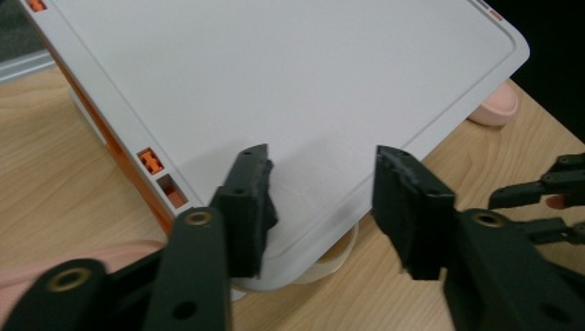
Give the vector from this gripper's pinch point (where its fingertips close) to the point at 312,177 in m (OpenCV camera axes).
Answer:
(-0.002, 0.003, 0.008)

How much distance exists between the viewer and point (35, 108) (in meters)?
0.272

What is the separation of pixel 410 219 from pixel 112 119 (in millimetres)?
104

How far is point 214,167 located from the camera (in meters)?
0.110

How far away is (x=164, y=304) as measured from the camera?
1.96 inches

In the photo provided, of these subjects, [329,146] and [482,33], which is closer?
[329,146]

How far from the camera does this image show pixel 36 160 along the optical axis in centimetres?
25.3

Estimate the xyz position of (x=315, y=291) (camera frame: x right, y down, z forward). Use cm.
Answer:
(2.0, 11.1, 26.4)

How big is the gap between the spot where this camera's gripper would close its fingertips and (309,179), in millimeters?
8

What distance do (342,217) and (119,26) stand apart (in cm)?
12.3

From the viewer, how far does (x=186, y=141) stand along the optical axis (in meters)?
0.112

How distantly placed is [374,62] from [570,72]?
629 mm

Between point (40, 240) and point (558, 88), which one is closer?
point (40, 240)

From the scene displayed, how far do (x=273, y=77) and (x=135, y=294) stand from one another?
10.1 centimetres

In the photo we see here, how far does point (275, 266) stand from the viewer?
0.326 ft

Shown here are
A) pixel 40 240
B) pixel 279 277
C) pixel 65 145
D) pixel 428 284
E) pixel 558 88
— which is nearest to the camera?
pixel 279 277

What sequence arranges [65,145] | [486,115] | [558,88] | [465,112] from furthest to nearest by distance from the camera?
1. [558,88]
2. [486,115]
3. [65,145]
4. [465,112]

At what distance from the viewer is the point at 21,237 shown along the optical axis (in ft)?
0.745

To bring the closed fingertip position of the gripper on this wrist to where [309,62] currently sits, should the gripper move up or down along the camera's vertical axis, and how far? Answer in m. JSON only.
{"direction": "up", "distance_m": 0.052}

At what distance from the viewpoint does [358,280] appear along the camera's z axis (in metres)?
0.278

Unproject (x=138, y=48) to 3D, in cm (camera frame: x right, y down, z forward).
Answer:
(-6.4, -4.9, 12.4)

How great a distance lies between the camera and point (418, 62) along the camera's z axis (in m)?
0.167

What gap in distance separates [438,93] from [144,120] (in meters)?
0.143

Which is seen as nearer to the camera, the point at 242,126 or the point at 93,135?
the point at 242,126

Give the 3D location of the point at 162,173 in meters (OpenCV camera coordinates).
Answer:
(-0.045, 0.003, 0.103)

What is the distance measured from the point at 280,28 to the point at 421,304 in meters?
0.273

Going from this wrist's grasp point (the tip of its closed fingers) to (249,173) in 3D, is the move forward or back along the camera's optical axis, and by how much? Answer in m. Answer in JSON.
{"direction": "back", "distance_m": 0.030}
